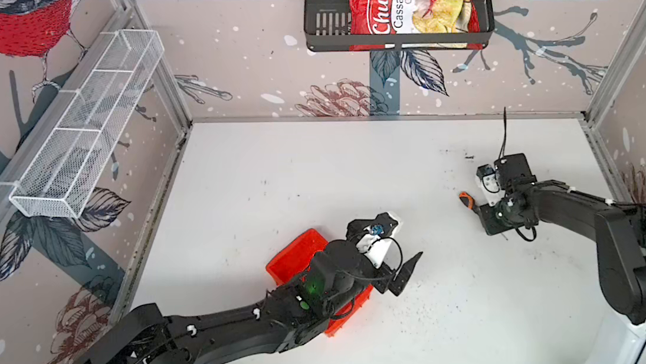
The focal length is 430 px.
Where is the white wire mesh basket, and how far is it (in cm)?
(57, 182), 70.7 cm
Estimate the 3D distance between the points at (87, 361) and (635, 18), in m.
1.225
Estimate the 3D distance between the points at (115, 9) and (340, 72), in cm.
54.5
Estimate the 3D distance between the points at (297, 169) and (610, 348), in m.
0.775
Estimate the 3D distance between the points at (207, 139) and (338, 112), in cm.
38.4
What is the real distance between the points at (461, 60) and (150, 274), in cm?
91.7
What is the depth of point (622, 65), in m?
1.115
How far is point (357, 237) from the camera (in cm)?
74.0
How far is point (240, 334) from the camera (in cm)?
52.3
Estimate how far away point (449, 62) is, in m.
1.155
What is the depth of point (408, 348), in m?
0.842
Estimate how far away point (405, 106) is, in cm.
124.1
